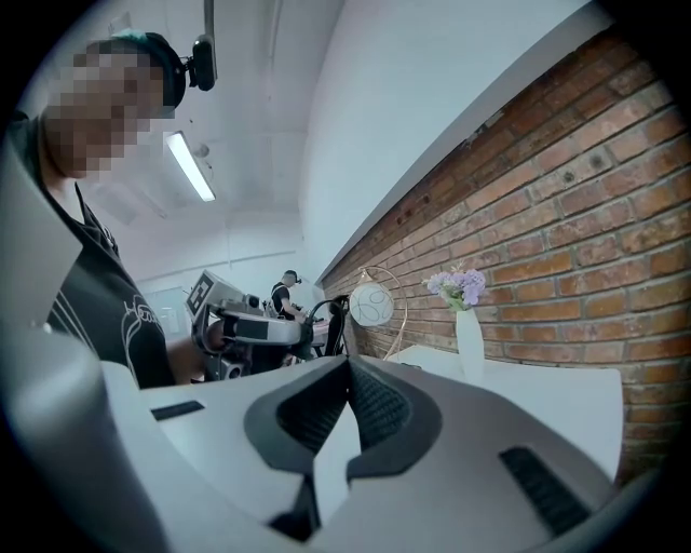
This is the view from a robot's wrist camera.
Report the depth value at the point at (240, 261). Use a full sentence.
The camera sees the point at (240, 261) at a depth of 2.67 m.

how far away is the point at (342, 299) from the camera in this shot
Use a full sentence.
The depth of the point at (342, 299) is 1.38 m.

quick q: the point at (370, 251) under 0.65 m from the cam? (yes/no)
no

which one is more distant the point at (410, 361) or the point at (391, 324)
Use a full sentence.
Comparing the point at (391, 324) and the point at (410, 361), the more distant object is the point at (391, 324).

